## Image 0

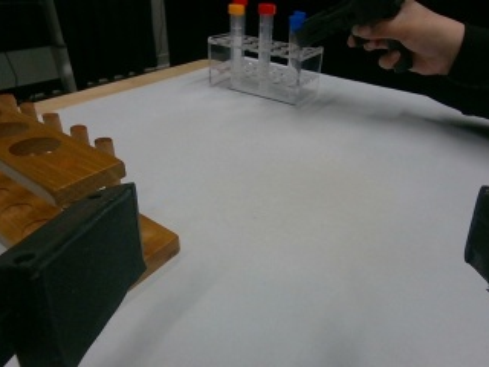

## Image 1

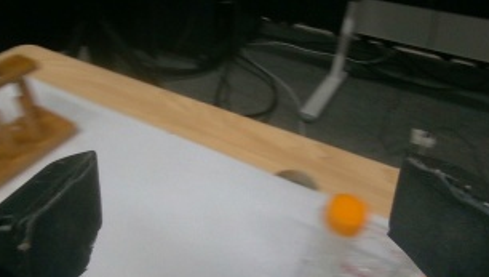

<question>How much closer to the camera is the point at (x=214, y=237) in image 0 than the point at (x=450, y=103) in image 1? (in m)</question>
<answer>1.384</answer>
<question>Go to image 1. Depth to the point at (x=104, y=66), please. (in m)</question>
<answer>1.612</answer>
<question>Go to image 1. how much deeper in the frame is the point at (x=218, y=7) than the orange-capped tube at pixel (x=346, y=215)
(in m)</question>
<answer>1.429</answer>
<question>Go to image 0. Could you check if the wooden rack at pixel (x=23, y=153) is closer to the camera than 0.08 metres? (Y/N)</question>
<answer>N</answer>
